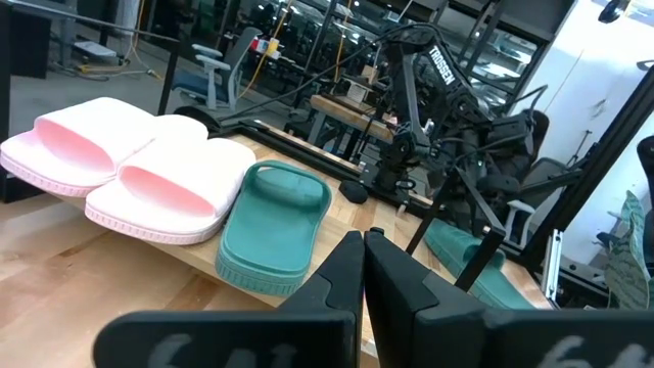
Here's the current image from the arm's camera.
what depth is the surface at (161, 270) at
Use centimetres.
31.2 cm

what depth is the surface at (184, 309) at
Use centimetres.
28.4 cm

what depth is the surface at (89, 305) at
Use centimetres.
25.2 cm

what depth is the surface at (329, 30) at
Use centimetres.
312.9 cm

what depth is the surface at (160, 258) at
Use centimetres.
32.6 cm

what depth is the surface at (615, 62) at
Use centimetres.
326.3 cm

